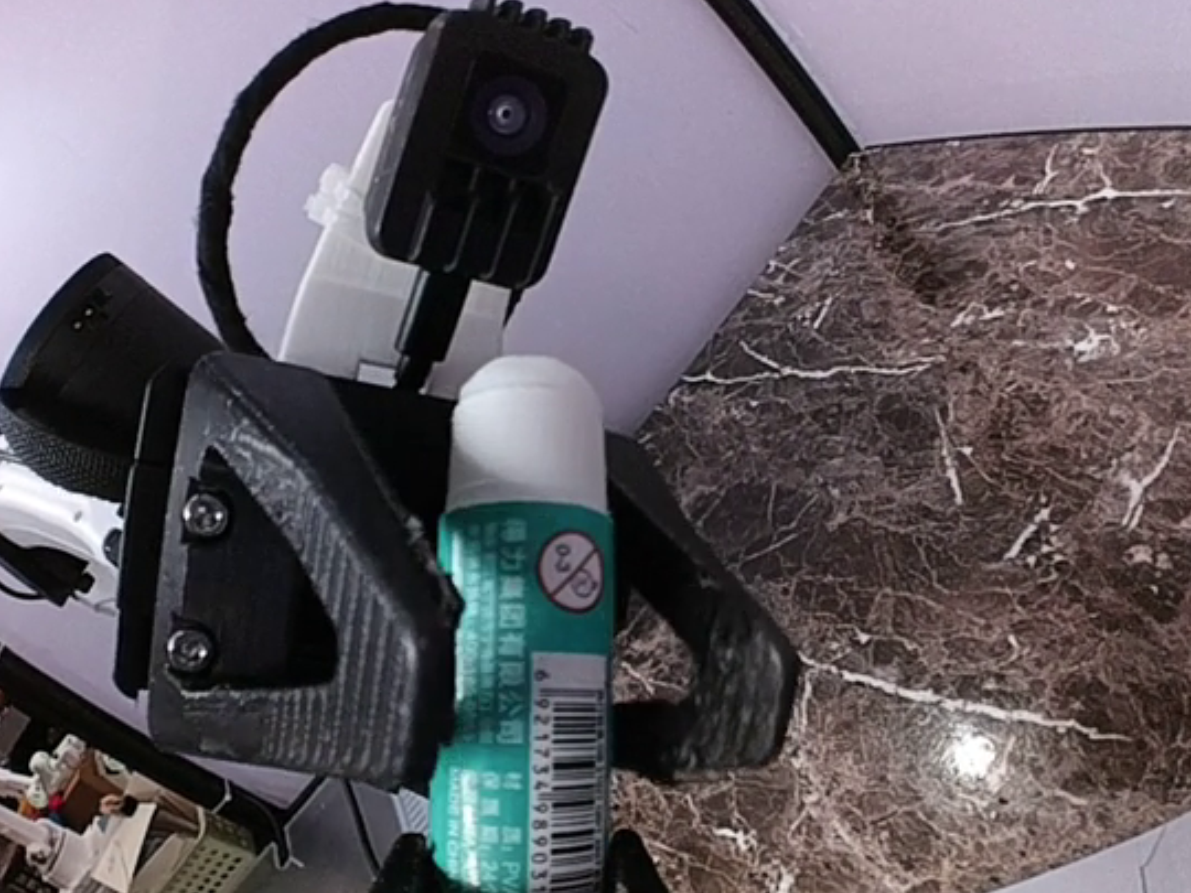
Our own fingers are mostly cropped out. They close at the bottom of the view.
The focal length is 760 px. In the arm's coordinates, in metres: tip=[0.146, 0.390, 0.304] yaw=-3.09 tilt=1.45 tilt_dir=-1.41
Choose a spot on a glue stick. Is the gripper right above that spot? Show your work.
Glue stick: pixel (523, 678)
Spot straight below the gripper: (516, 864)
Error right in the picture ≈ 0.020 m
Error up in the picture ≈ 0.010 m
Picture right, in the arm's axes = (cos(yaw), sin(yaw)) = (cos(-3.09), sin(-3.09)) = (-0.999, -0.052)
Picture up, in the arm's axes = (-sin(yaw), cos(yaw)) = (0.052, -0.999)
Move = error right · picture right + error up · picture up = 0.020 · (-0.999, -0.052) + 0.010 · (0.052, -0.999) = (-0.019, -0.011) m
New position = tip + move = (0.146, 0.390) + (-0.019, -0.011) = (0.127, 0.379) m
Length of the move = √((-0.019)² + (-0.011)²) = 0.022 m
Lined up (within 0.02 m)? 0.022 ≥ 0.02, so no
